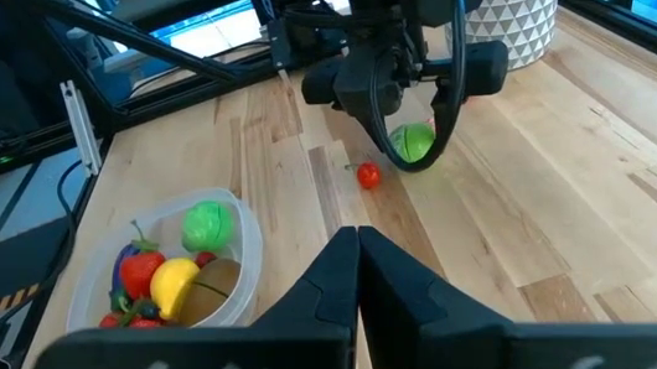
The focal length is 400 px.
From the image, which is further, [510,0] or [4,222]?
[4,222]

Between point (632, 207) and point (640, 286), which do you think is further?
point (632, 207)

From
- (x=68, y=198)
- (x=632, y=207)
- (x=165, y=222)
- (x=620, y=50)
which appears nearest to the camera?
(x=632, y=207)

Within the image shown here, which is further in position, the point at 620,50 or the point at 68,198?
the point at 68,198

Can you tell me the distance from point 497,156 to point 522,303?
0.540 ft

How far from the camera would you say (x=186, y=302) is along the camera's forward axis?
32.6 cm

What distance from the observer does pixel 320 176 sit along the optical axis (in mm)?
463

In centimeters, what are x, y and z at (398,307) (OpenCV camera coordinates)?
(1.1, 2.0, 6.6)

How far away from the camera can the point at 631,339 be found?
36 mm

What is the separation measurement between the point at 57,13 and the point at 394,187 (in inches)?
20.36

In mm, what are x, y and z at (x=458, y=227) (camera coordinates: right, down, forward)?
(116, 38, 365)

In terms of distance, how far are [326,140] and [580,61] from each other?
0.33 m

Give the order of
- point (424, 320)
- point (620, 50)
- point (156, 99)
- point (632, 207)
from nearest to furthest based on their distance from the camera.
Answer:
point (424, 320), point (632, 207), point (620, 50), point (156, 99)

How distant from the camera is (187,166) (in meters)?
0.55

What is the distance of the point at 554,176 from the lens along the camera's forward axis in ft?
1.23

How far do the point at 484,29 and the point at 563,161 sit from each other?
0.622 ft

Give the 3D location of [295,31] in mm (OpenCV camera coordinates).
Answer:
(-53, -247, 642)

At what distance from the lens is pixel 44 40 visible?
0.56 metres

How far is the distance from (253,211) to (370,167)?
0.454 ft

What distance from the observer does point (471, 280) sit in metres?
0.32

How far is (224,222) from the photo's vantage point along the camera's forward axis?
38.8cm

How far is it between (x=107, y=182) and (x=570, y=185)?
0.58m

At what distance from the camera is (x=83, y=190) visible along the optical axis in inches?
22.70
